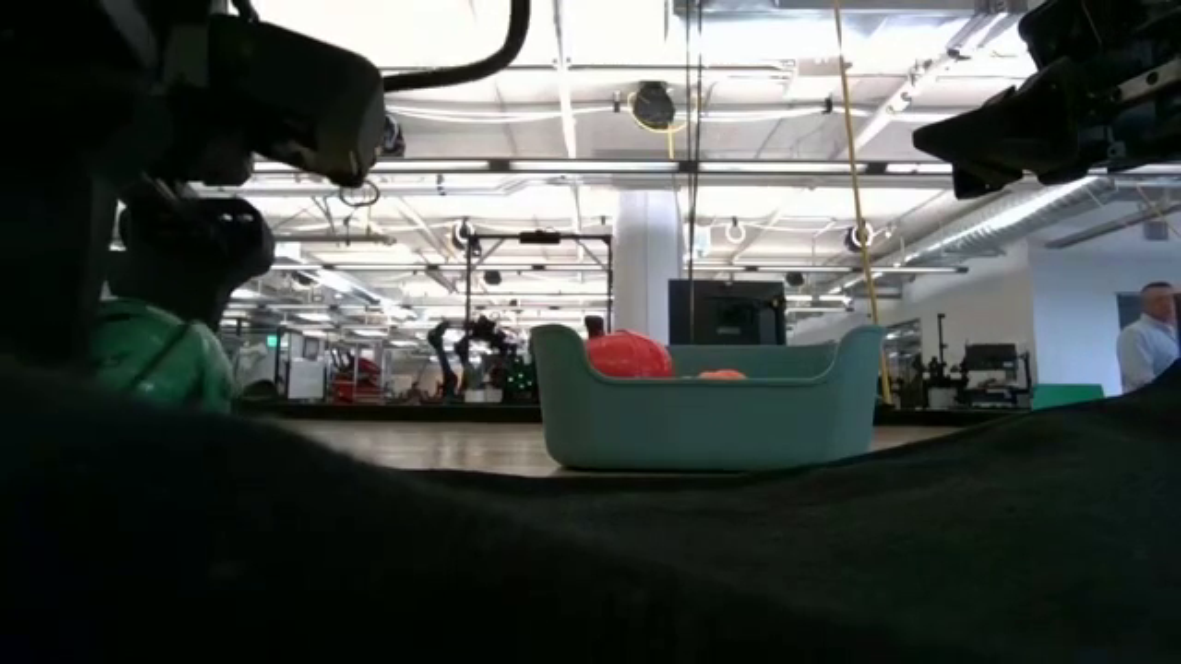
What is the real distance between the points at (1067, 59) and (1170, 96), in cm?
5.4
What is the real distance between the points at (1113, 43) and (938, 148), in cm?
10.5
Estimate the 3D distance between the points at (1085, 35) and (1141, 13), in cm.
2.9
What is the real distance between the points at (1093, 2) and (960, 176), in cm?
13.4
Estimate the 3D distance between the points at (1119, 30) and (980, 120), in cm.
8.6
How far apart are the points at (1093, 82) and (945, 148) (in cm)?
8.0
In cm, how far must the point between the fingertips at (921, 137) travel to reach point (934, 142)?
0.9
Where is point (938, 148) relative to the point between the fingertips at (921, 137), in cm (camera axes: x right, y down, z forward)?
1.0, 0.7, -0.1
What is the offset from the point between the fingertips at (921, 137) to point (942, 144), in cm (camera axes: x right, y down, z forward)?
0.9, 0.7, -0.6
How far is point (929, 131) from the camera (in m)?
0.368
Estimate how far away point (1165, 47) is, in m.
0.305
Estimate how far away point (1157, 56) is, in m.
0.309
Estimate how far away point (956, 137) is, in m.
0.364
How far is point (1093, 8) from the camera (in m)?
0.346
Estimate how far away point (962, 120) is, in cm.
36.2
